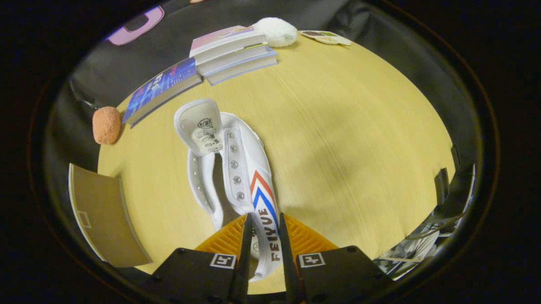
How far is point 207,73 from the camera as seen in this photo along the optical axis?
248 mm

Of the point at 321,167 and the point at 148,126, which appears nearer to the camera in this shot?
the point at 321,167

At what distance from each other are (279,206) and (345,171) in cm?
9.9

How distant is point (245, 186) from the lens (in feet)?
0.476

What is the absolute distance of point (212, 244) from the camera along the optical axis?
0.258 ft

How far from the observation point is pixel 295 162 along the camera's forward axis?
18.6 cm

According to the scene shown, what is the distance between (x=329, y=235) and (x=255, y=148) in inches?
6.05

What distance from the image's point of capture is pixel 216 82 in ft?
0.894

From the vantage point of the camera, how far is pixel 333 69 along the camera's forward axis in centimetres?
25.1

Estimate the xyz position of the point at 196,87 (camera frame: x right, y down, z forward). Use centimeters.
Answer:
(-16.8, -17.6, 28.0)

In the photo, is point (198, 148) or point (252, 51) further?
point (252, 51)

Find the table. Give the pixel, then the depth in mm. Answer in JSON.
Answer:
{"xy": [345, 141], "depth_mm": 188}

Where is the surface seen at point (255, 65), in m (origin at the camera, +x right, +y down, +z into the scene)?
(-0.032, -0.215, 0.266)

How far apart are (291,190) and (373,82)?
1.032 ft

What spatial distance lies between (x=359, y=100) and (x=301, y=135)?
0.139 metres

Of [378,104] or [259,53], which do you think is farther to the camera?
[259,53]

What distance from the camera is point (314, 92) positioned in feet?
0.744

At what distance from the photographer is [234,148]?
0.159m
